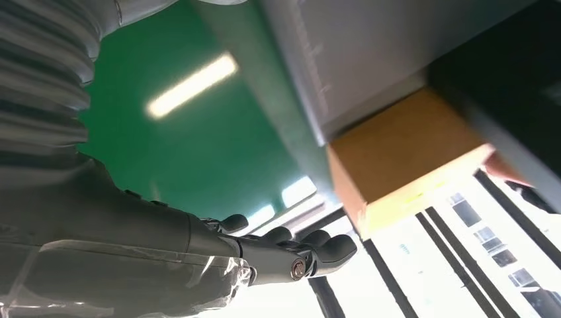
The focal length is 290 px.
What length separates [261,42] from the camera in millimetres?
234

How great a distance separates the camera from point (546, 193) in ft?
0.86
